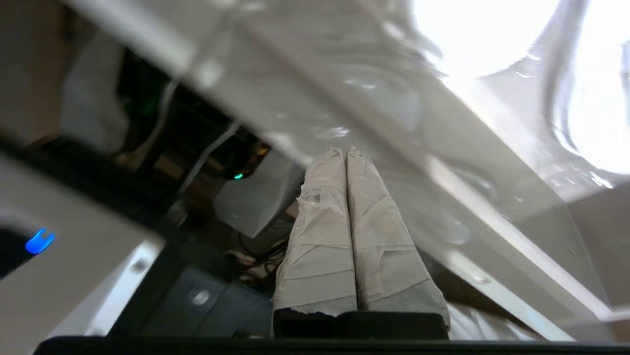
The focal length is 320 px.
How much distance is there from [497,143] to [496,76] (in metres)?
0.085

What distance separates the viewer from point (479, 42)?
0.283 meters

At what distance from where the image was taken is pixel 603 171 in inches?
14.80

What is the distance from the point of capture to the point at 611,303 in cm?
32.3

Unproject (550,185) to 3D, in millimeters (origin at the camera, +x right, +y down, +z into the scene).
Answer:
(298, 12, 402)

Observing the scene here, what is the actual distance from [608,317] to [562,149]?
0.589 feet

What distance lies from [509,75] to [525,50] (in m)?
0.045

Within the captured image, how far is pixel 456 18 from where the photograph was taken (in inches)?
10.67

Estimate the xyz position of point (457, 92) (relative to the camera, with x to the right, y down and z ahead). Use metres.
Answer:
(0.153, -0.092, 0.346)

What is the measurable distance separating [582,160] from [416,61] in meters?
0.237

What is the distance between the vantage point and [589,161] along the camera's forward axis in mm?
345

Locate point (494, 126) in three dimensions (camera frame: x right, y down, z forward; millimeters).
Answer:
(204, -57, 362)

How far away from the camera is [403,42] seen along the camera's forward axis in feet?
1.045

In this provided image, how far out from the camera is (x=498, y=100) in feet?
1.120

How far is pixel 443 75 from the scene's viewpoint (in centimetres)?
33.7

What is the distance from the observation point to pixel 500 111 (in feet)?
1.147
